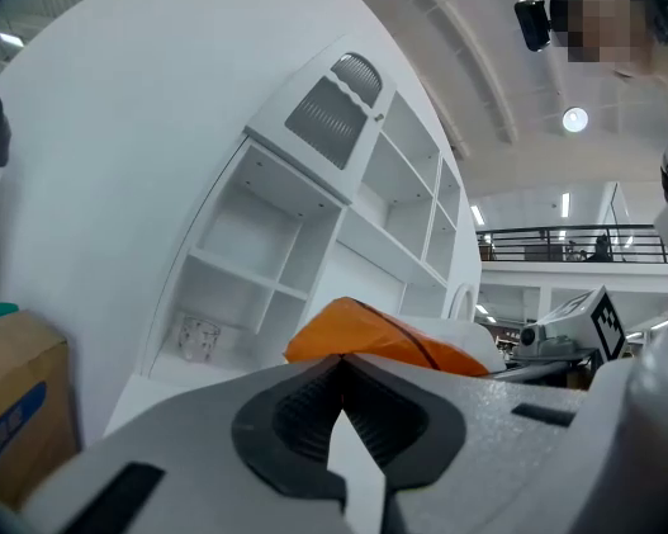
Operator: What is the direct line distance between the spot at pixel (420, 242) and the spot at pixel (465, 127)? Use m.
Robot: Approx. 4.788 m
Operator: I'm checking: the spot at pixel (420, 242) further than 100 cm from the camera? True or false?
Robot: False
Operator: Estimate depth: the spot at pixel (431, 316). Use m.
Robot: Approx. 0.867 m
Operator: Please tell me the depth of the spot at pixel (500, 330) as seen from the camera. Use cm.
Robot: Approx. 558.8 cm
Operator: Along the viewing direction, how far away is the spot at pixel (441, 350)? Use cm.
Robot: Approx. 13.2 cm
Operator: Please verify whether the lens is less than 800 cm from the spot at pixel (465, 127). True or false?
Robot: True
